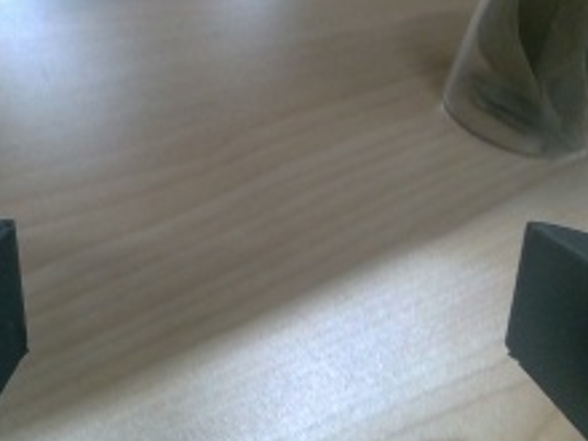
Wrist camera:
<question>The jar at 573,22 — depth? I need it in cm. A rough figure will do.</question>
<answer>It's 21 cm away.</answer>
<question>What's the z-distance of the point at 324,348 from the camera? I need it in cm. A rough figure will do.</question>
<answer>Close to 16 cm.</answer>
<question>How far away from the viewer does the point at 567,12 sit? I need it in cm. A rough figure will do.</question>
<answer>21 cm, roughly.</answer>
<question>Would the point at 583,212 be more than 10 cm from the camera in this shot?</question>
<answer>Yes</answer>
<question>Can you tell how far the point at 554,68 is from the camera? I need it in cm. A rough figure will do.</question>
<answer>I'd estimate 22 cm.</answer>
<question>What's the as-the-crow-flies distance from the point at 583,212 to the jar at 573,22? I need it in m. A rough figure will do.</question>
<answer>Straight line: 0.07 m.</answer>
